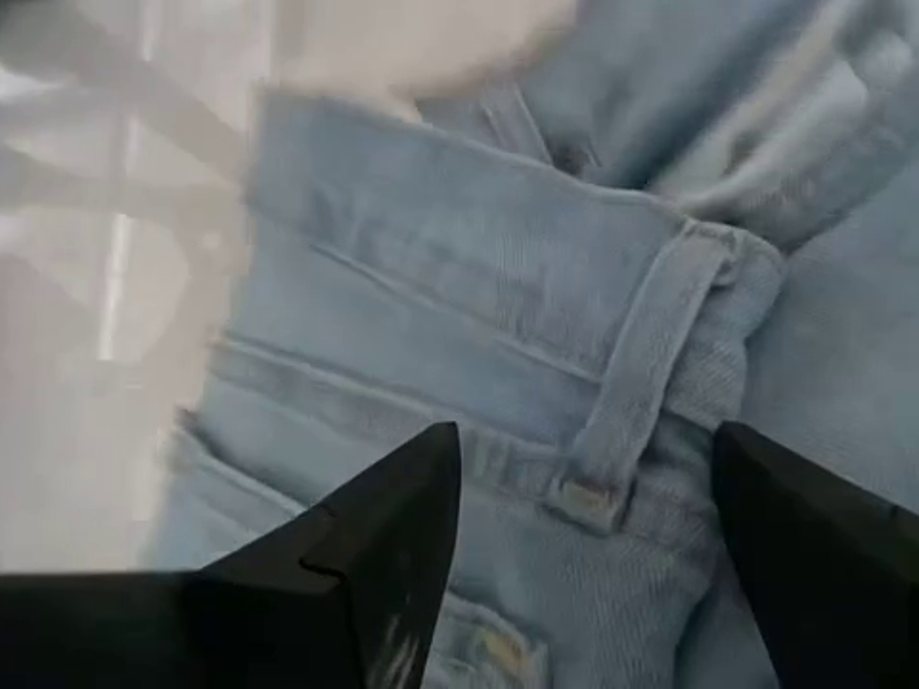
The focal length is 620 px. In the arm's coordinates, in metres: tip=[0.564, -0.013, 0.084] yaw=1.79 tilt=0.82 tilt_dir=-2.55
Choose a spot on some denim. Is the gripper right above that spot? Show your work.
Denim: pixel (479, 293)
Going straight down, the gripper lands at: (602, 459)
Error right in the picture ~ -0.025 m
Error up in the picture ~ 0.036 m
Picture right, in the arm's axes = (cos(yaw), sin(yaw)) = (cos(1.79), sin(1.79)) = (-0.217, 0.976)
Picture up, in the arm's axes = (-sin(yaw), cos(yaw)) = (-0.976, -0.217)
Move = error right * picture right + error up * picture up = -0.025 * (-0.217, 0.976) + 0.036 * (-0.976, -0.217) = (-0.030, -0.032) m
New position = tip + move = (0.564, -0.013) + (-0.030, -0.032) = (0.534, -0.045) m
Length of the move = sqrt((-0.030)**2 + (-0.032)**2) = 0.044 m
Lined up (within 0.02 m)? 0.044 >= 0.02, so no
